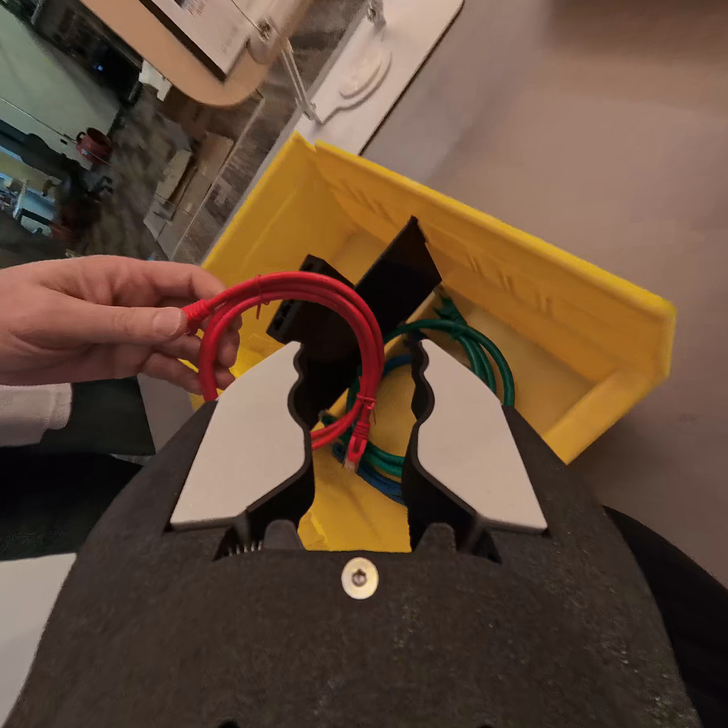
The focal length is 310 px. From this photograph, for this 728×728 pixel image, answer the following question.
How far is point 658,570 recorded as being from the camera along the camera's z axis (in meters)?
0.14

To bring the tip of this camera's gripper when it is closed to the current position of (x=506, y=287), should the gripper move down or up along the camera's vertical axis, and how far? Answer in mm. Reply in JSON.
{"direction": "up", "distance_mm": 35}

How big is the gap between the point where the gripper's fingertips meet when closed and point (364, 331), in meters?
0.05

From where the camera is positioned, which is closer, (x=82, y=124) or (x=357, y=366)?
(x=357, y=366)

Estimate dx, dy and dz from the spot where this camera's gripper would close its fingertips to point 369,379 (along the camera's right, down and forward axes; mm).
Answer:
(4, 19, 56)

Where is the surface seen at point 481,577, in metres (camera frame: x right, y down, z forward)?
(0.019, 0.035, 0.050)

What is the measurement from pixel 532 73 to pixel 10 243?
4.65 metres

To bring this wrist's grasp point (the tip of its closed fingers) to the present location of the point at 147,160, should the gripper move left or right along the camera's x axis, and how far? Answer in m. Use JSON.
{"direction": "left", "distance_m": 2.567}

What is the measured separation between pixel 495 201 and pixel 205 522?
29.0cm

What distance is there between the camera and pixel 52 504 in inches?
13.39

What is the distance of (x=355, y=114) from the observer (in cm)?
37.8

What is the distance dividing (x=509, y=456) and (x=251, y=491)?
0.201 feet

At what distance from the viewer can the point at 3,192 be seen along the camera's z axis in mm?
4268

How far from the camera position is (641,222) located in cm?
19.5

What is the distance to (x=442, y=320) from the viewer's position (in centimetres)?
21.6

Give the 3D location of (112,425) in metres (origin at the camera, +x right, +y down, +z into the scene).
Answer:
(-0.331, 0.081, 0.401)

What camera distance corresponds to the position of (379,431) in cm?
25.5

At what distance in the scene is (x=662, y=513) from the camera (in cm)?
15.9

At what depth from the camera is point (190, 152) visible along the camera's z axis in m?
2.60

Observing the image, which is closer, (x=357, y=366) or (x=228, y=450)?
(x=228, y=450)

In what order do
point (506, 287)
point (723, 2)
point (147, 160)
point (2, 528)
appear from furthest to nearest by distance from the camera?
1. point (147, 160)
2. point (2, 528)
3. point (723, 2)
4. point (506, 287)

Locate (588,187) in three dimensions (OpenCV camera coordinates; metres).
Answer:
(0.160, -0.125, 0.217)

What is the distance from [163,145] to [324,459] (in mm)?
4580

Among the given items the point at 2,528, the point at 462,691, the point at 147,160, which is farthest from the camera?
the point at 147,160

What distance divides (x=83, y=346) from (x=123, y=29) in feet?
0.82

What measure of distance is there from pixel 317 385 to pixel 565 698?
21.9 cm
